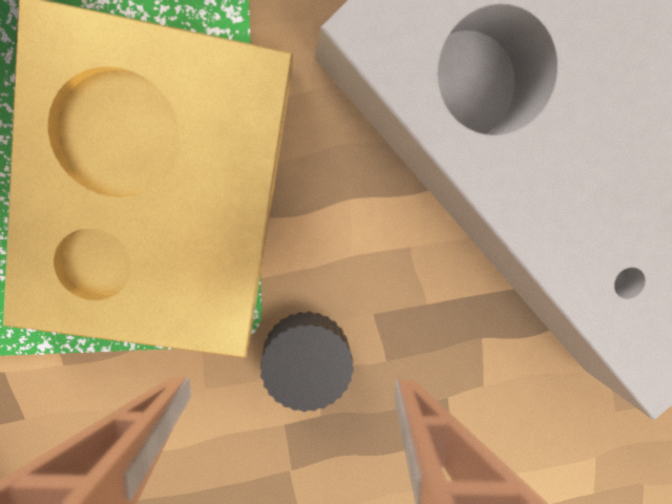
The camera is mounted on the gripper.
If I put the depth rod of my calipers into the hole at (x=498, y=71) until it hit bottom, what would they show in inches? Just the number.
0.9

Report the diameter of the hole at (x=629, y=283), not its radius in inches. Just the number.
0.4

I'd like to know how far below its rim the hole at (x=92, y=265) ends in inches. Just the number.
0.2

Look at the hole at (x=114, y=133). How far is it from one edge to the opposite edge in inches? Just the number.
1.3

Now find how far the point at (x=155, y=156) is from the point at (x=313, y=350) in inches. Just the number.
2.9

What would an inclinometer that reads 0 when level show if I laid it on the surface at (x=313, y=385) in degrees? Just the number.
0

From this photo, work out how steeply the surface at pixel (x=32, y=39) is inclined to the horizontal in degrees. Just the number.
0

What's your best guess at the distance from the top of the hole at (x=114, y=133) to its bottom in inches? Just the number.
0.2

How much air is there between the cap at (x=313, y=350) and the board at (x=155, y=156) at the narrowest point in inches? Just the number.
0.2

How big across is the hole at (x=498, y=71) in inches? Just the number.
1.2

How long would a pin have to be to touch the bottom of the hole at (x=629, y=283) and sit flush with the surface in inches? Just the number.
0.3

